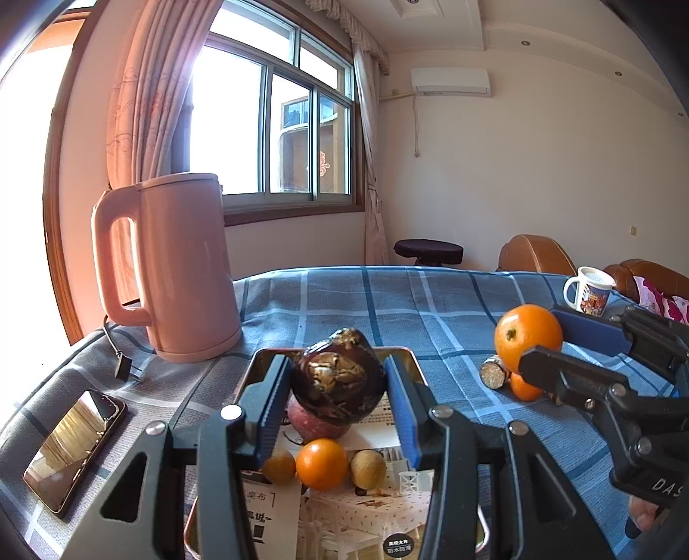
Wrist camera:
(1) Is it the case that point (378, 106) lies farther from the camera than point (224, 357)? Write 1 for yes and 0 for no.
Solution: 1
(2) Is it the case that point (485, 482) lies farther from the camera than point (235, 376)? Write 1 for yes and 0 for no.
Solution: 0
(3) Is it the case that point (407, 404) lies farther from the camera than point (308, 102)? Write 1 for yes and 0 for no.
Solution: 0
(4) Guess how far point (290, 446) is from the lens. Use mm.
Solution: 181 mm from the camera.
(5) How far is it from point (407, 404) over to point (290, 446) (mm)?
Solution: My estimate is 142 mm.
